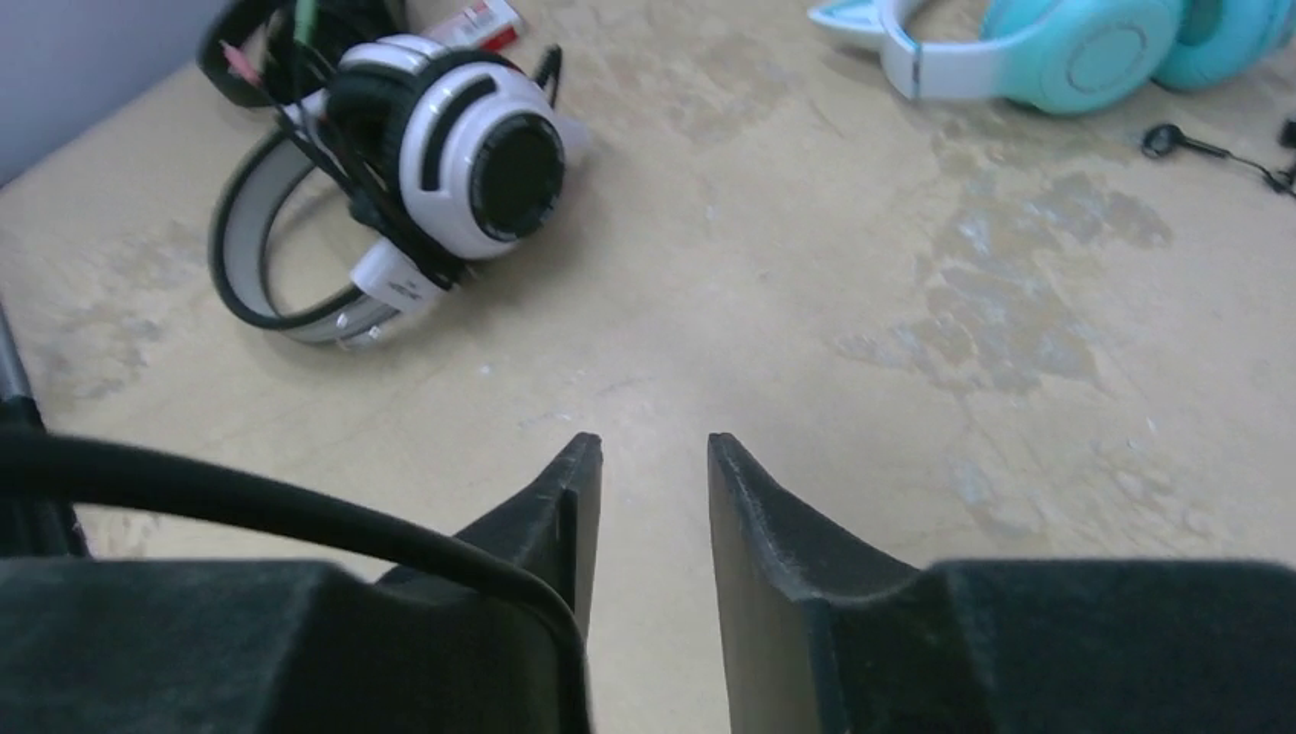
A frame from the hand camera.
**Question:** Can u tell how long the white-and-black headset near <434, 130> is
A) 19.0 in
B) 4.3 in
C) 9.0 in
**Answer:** C

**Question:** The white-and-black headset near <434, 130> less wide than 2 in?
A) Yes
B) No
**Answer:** B

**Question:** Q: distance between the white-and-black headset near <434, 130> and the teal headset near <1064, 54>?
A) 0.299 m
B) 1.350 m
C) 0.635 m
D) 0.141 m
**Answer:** A

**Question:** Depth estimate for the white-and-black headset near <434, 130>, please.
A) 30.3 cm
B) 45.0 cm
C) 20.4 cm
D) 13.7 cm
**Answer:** A

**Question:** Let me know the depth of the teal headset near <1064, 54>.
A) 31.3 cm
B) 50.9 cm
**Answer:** A

